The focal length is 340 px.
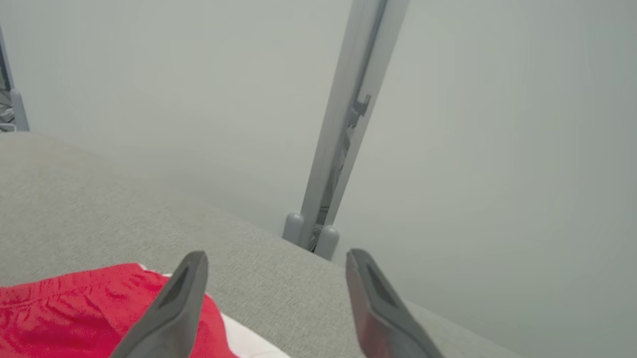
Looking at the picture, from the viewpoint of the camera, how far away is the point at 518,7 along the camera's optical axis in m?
0.476

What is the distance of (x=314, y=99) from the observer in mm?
617

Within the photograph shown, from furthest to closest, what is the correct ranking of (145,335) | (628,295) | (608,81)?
(628,295)
(608,81)
(145,335)

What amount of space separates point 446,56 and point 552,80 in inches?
5.28

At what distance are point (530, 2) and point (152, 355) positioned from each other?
1.845ft

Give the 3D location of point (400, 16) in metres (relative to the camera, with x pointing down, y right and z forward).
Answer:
(-0.234, 0.116, 0.529)

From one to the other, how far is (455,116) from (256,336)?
0.432m

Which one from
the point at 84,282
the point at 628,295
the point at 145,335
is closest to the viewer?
the point at 145,335

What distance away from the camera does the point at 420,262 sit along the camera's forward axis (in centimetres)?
66.3

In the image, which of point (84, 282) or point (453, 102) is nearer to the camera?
point (84, 282)

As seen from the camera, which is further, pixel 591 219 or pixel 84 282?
pixel 591 219

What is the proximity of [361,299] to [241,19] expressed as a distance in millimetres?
624

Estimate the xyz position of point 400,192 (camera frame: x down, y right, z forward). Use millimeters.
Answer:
(25, 140, 629)

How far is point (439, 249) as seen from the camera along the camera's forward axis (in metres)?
0.638

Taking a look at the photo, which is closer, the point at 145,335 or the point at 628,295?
the point at 145,335

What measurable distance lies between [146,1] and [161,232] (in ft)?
1.757

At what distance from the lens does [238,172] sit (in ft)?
2.439

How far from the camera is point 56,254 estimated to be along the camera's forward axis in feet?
0.983

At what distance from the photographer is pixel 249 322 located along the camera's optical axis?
30.3 cm

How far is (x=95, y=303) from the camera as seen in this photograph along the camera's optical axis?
223 millimetres

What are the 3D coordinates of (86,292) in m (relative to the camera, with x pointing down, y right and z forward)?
(0.085, -0.173, 0.231)

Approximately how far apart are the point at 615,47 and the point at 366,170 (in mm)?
355

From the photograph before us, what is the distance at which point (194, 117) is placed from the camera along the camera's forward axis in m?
0.732
